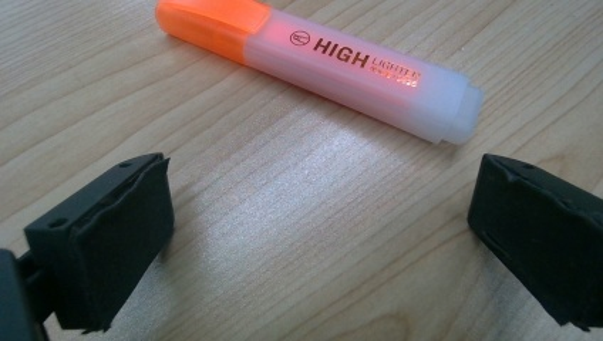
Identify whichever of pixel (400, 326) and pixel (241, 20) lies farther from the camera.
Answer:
pixel (241, 20)
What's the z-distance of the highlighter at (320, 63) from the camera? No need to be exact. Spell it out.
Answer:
one hundred three millimetres
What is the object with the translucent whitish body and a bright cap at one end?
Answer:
It is a highlighter pen.
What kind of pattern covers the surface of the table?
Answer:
Light wood grain
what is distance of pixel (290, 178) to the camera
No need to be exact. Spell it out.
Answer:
one hundred one millimetres
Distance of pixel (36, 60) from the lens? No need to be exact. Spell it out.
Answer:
one hundred nineteen millimetres
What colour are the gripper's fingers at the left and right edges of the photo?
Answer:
The gripper's fingers are black.
